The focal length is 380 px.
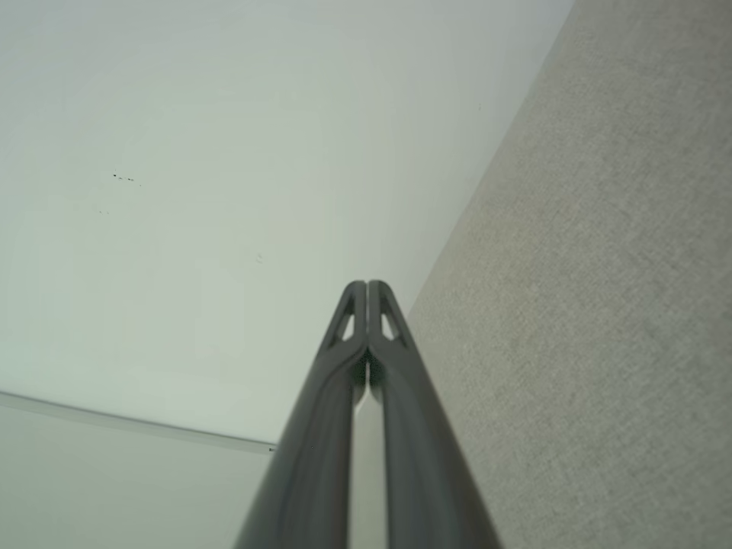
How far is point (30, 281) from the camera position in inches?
28.74

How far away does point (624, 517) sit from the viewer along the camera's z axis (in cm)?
15.3

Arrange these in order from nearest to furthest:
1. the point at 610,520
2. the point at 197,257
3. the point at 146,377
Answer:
the point at 610,520 < the point at 197,257 < the point at 146,377

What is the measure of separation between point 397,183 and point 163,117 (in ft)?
1.24

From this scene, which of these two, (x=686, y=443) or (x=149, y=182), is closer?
(x=686, y=443)

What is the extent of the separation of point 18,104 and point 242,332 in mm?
540

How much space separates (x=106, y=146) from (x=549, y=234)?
660 mm

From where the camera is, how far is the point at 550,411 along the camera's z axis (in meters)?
0.20

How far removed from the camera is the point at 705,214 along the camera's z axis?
14.9cm

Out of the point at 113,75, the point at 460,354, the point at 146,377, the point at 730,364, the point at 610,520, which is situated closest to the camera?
the point at 730,364

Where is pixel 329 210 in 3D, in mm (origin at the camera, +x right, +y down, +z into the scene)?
(-65, -112, 653)

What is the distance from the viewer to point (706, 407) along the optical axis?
134mm

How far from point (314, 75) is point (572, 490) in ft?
1.82

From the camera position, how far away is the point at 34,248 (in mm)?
689

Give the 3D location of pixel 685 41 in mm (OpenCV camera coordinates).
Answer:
(158, -115, 176)

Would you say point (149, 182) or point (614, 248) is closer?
point (614, 248)

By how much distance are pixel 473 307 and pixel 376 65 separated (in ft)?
1.30

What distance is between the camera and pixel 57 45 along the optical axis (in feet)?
1.64

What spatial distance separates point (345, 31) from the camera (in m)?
0.50

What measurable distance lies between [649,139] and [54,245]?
2.911 ft

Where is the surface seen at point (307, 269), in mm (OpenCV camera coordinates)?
(-113, -11, 725)

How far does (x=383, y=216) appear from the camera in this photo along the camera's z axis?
2.166 ft

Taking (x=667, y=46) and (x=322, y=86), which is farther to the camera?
(x=322, y=86)
